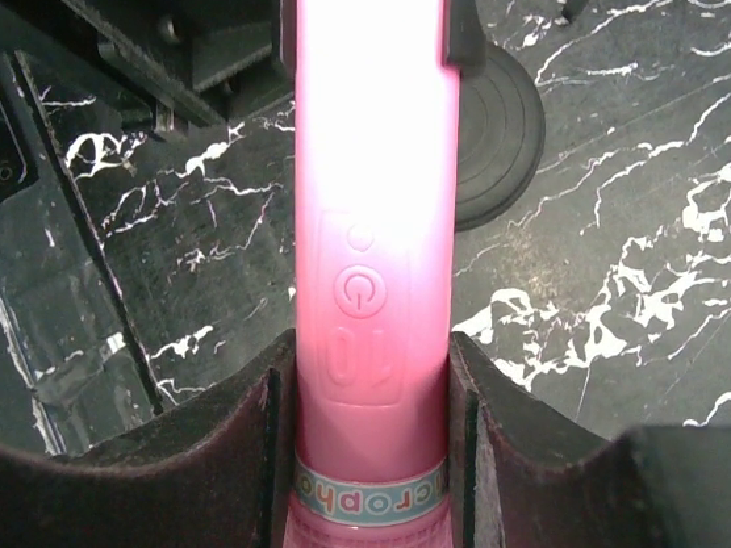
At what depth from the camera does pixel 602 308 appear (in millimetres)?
299

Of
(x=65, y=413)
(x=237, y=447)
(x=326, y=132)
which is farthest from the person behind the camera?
(x=65, y=413)

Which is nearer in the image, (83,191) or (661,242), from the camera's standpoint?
(661,242)

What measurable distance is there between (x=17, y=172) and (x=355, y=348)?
339 mm

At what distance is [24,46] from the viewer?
0.440ft

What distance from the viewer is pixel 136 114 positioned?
0.166 m

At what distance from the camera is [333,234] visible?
0.356 ft

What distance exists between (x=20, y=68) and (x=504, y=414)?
0.407 m

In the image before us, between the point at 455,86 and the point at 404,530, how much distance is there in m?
0.090

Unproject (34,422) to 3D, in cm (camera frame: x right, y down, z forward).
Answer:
(-19.9, 9.0, 35.5)

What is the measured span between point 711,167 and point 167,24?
0.917 ft

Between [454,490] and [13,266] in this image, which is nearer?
[454,490]

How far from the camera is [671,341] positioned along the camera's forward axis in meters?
0.291

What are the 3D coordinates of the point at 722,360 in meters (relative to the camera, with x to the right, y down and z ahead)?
(0.188, 0.046, 0.286)

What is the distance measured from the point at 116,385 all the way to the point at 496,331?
226 mm

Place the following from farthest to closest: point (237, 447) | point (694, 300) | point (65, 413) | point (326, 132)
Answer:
1. point (65, 413)
2. point (694, 300)
3. point (326, 132)
4. point (237, 447)

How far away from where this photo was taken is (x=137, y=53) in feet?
0.443

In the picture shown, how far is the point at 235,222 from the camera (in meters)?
0.341

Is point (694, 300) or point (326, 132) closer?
point (326, 132)

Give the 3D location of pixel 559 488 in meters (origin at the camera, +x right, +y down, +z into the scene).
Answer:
(0.016, 0.017, 0.045)

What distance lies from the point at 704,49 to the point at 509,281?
16.6 centimetres

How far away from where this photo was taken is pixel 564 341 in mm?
301

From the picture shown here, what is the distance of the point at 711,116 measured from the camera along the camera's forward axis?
295 millimetres
